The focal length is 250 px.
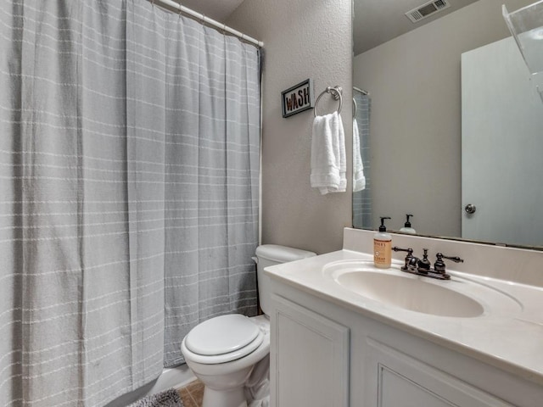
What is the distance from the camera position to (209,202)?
5.01ft

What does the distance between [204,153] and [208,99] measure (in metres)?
0.32

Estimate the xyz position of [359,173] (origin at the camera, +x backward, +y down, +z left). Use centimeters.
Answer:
(-120, -14, -42)

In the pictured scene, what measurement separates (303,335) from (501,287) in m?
0.61

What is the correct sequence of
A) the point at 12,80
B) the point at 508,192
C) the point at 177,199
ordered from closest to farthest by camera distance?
the point at 508,192, the point at 12,80, the point at 177,199

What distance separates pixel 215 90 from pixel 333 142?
2.71 feet

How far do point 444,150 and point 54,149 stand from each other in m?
1.55

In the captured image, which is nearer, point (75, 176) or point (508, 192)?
point (508, 192)

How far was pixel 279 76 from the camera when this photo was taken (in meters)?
1.61

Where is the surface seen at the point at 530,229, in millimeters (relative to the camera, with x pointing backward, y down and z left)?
(-771, 79, -788)

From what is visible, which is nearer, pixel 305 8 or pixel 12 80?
pixel 12 80

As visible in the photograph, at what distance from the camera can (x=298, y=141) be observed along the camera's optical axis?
4.85 ft

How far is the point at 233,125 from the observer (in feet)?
5.25

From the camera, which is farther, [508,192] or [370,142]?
[370,142]

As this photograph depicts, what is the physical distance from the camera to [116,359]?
120 cm

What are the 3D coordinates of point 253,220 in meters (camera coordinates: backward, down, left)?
(-1.71, 0.12, 0.12)

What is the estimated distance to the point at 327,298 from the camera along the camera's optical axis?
0.72 meters

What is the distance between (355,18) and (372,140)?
0.58m

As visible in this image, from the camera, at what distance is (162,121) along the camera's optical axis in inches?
52.3

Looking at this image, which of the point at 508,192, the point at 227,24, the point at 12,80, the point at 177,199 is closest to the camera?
the point at 508,192

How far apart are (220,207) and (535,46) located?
1462 millimetres

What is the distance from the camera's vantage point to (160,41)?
1326mm

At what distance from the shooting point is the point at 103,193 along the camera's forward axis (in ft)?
3.84
